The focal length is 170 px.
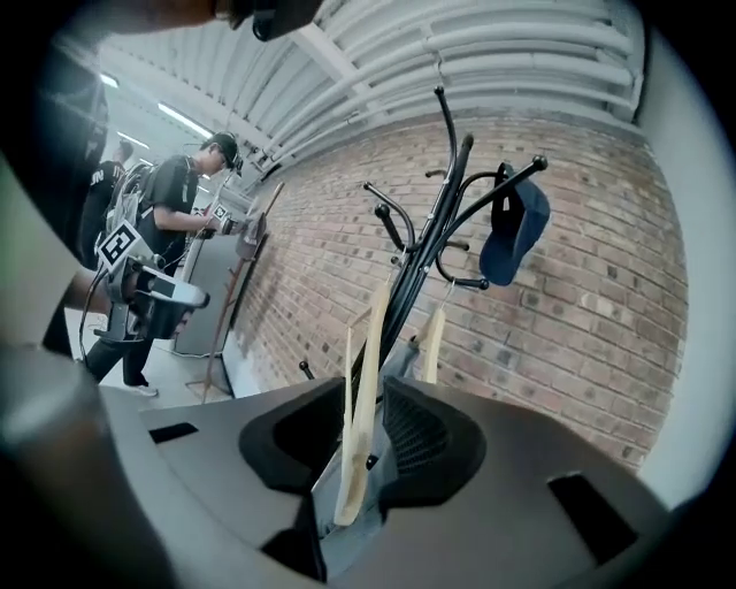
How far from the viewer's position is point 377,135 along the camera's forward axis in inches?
40.57

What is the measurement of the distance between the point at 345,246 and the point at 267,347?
0.87 meters

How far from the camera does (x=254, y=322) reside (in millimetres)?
1276

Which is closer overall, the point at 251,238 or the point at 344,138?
the point at 251,238

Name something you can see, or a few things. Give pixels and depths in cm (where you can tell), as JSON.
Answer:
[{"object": "hanger", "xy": [368, 341]}, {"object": "rack", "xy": [421, 275], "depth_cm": 29.4}]

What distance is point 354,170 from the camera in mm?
1035

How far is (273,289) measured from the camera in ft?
3.98

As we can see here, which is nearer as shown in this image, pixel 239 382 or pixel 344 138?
pixel 239 382

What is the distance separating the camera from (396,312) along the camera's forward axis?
0.30 meters

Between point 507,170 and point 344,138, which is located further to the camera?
point 344,138

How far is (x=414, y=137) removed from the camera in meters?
0.81

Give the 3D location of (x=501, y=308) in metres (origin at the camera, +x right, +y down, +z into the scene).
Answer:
(0.394, 0.050, 0.430)

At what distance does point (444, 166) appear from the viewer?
654 millimetres

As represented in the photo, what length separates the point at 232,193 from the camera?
6.757 ft

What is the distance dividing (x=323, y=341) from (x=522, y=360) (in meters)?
0.76

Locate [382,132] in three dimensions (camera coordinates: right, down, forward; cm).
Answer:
(11.4, -116.6, 100.8)

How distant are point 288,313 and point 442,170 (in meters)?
1.04

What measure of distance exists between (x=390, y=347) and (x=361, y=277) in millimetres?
494
